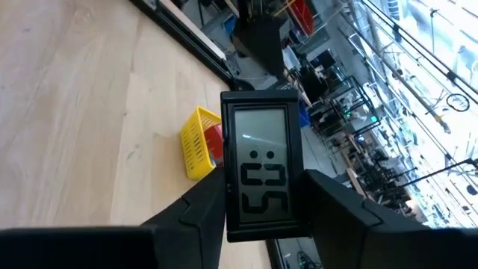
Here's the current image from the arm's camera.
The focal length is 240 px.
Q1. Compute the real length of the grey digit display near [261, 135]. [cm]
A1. 4.6 centimetres

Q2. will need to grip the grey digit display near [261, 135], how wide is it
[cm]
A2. 2.1 centimetres

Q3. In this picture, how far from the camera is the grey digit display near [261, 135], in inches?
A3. 4.0 inches

